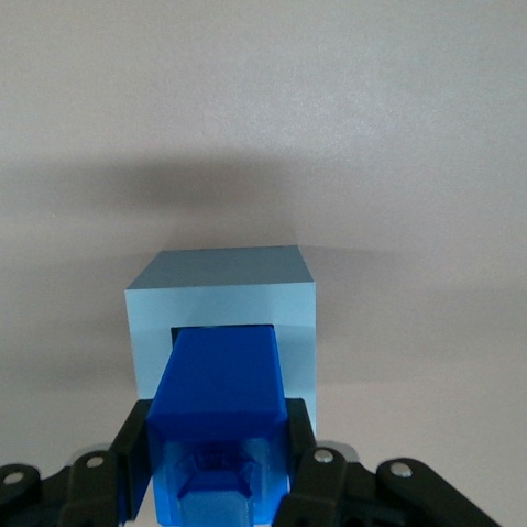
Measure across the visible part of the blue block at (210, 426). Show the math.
Actual size ≈ 4.2 cm
Edges: (147, 427), (285, 425)
Size in pixels = √((285 − 147)² + (427 − 425)²) = 138 px
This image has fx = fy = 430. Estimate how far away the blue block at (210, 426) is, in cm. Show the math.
Distance = focal length × actual size / size in pixels = 430 × 4.2 / 138 = 13.1 cm
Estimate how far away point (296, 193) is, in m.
0.266
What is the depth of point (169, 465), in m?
0.126
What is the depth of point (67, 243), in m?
0.274
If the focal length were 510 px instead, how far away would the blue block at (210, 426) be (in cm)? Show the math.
Distance = focal length × actual size / size in pixels = 510 × 4.2 / 138 = 15.5 cm
